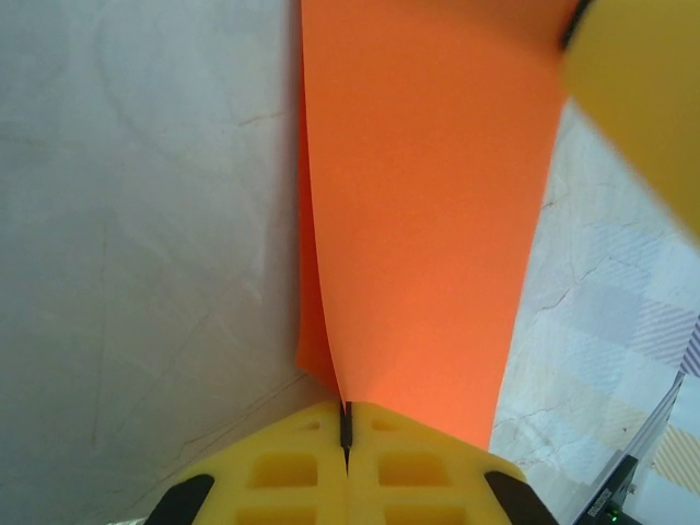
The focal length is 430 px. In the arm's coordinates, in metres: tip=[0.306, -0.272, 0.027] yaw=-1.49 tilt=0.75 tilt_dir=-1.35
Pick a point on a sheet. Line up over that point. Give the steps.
Sheet: pixel (421, 219)
Where the gripper would land: (322, 407)
Error right in the image ≈ 0.031 m
Error up in the image ≈ 0.039 m
Image right, in the arm's axes = (cos(yaw), sin(yaw)) = (cos(-1.49), sin(-1.49)) = (0.081, -0.997)
Image up, in the arm's axes = (-sin(yaw), cos(yaw)) = (0.997, 0.081)
Move = error right × image right + error up × image up = 0.031 × (0.081, -0.997) + 0.039 × (0.997, 0.081) = (0.041, -0.028) m
Target = tip + move = (0.306, -0.272) + (0.041, -0.028) = (0.347, -0.300) m
Length of the move = √(0.041² + (-0.028)²) = 0.050 m
Already lined up (within 0.02 m)? 0.050 ≥ 0.02, so no
